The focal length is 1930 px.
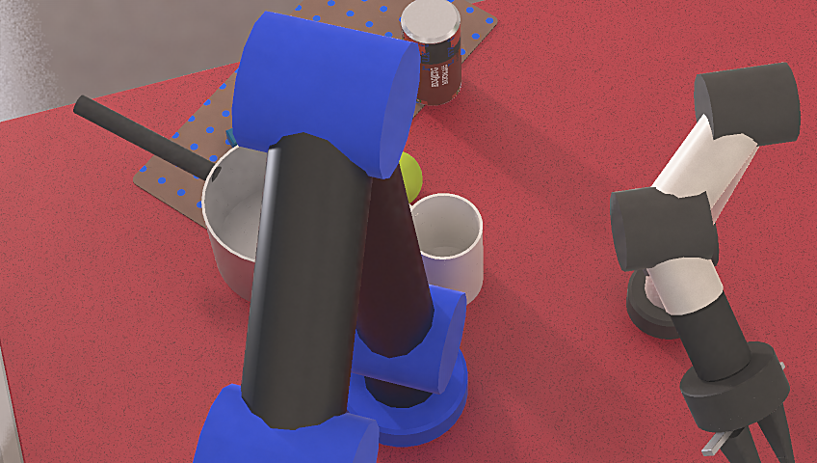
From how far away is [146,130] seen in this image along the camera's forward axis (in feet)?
6.795

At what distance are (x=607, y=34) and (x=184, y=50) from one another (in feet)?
2.449

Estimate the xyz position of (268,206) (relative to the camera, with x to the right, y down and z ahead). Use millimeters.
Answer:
(-101, -18, 1392)

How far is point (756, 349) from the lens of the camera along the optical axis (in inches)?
63.28

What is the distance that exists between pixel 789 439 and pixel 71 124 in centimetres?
96.5

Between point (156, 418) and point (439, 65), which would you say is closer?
point (156, 418)

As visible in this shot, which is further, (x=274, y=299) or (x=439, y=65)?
(x=439, y=65)

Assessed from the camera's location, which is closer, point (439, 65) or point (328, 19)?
point (439, 65)

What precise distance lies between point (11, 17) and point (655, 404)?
1.103m

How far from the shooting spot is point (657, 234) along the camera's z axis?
1533 mm

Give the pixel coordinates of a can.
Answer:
[434, 48]

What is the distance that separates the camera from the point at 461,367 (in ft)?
6.518

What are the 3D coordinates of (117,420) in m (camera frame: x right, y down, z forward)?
(-0.304, 0.196, 2.007)

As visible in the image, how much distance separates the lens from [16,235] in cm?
213.7

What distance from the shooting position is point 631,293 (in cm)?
202.9

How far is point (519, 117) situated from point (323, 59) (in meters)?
0.854

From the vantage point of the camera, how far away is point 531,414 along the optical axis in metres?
1.994

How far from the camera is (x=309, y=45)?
1.375m
